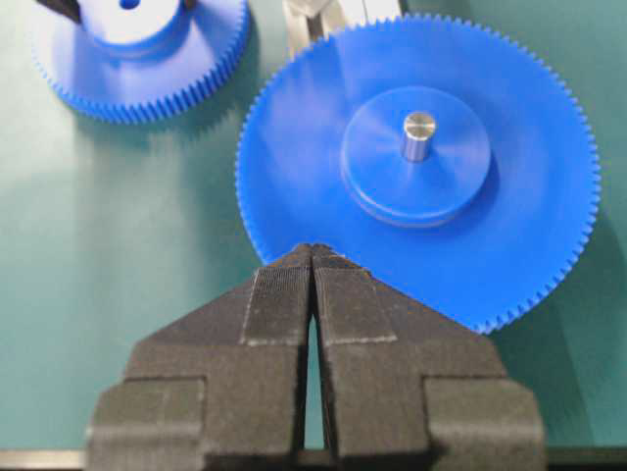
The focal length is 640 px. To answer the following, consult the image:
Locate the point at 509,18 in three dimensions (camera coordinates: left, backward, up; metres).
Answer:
(-0.106, -0.335, 0.119)

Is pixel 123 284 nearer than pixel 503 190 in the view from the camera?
No

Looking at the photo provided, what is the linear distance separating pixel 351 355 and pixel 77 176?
26.0 cm

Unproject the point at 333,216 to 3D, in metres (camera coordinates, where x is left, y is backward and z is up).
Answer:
(-0.009, -0.248, 0.011)

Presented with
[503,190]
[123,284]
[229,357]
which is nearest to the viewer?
[229,357]

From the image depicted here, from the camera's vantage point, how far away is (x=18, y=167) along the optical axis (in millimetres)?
322

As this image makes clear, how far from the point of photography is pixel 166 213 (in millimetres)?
308

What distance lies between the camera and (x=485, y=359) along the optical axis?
0.290 feet

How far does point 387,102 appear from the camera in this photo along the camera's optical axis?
25.2 centimetres

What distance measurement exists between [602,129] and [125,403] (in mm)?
295

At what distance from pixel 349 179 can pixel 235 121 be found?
0.10m

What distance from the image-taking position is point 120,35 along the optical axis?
1.052 feet

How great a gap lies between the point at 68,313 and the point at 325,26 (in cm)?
18.6

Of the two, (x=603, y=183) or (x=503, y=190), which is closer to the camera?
(x=503, y=190)

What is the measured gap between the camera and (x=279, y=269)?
132mm

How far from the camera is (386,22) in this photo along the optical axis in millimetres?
275

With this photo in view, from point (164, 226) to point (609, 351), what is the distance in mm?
209

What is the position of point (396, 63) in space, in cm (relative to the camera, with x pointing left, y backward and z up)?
(-3.7, -26.9, 7.6)

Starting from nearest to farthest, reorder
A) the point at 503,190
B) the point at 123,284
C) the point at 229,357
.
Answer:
the point at 229,357 → the point at 503,190 → the point at 123,284

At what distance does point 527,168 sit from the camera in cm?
25.0

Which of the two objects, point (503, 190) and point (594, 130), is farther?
point (594, 130)

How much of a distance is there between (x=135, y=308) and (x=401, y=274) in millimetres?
127

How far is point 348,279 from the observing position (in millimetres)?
125
